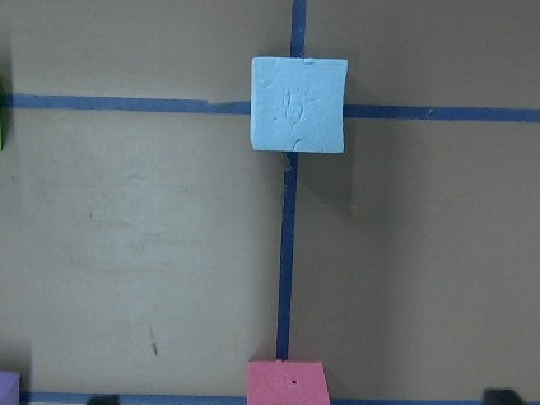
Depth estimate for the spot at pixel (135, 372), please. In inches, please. 18.8 inches
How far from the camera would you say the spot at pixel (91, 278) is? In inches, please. 18.0 inches
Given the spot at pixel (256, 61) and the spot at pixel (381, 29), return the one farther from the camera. The spot at pixel (381, 29)
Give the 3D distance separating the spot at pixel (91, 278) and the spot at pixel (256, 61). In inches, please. 8.5 inches
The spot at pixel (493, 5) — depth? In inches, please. 16.7 inches
